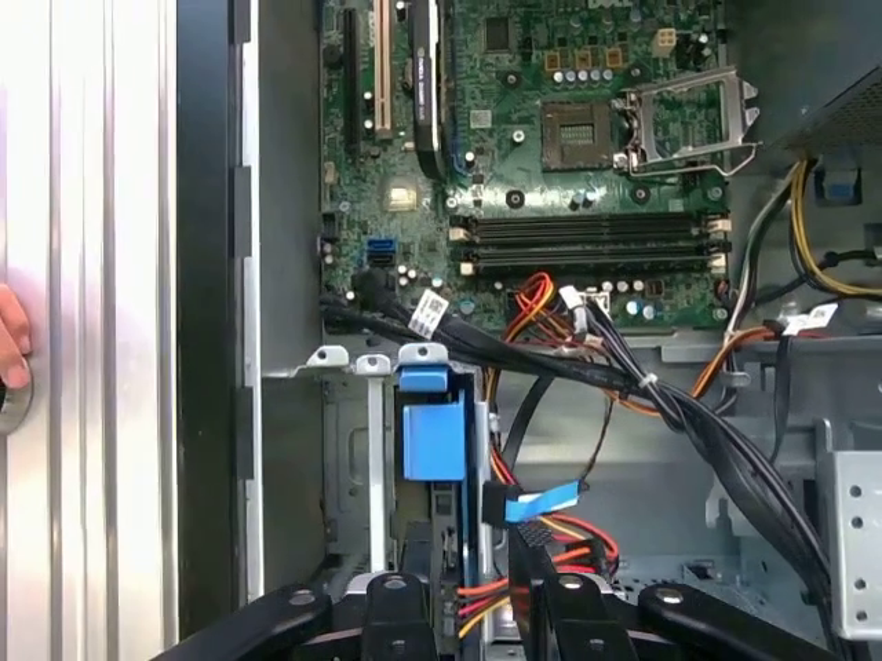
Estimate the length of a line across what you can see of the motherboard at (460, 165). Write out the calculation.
Actual span ≈ 22.5 cm
Edges: (323, 165), (700, 165)
Apparent span = 700 - 323 = 377 px
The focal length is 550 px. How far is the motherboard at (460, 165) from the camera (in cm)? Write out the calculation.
Depth = focal length · actual span / apparent span = 550 · 22.5 / 377 = 32.8 cm
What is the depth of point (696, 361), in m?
0.326
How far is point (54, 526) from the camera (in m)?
0.369
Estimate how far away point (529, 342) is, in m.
0.276
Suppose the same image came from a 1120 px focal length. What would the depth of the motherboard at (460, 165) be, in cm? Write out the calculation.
Depth = focal length · actual span / apparent span = 1120 · 22.5 / 377 = 66.8 cm
